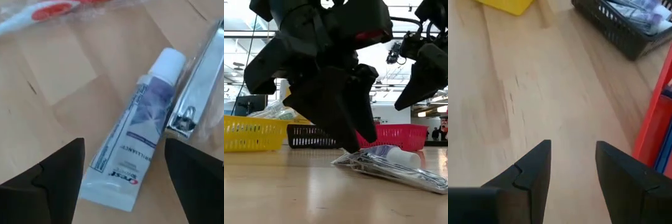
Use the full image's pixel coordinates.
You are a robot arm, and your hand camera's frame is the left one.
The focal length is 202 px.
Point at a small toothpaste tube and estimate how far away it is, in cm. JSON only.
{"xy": [132, 148], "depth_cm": 11.4}
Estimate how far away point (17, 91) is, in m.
0.15
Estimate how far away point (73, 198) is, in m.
0.09
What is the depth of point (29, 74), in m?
0.15
